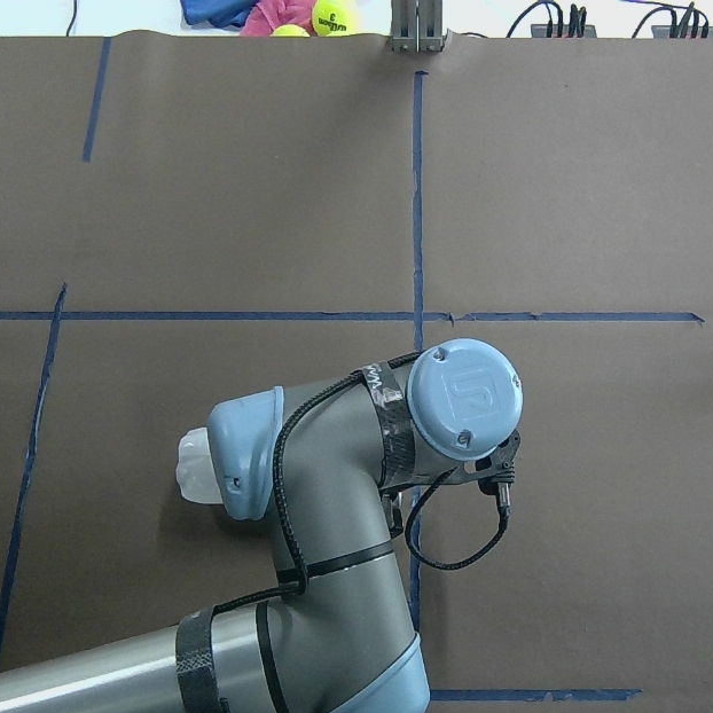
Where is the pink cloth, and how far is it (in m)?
(265, 16), 1.159 m
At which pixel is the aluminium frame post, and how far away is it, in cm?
(416, 25), 99.0 cm
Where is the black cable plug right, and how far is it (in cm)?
(692, 24), 112.6 cm
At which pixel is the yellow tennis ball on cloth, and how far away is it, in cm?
(329, 17), 112.1 cm
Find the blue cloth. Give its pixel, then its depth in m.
(229, 13), 1.171 m
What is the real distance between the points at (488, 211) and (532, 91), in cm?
19.5
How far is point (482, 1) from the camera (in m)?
1.202
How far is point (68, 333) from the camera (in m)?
0.887
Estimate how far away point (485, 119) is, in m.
0.994
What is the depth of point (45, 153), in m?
0.975
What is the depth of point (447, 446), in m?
0.502
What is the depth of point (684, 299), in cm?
90.4
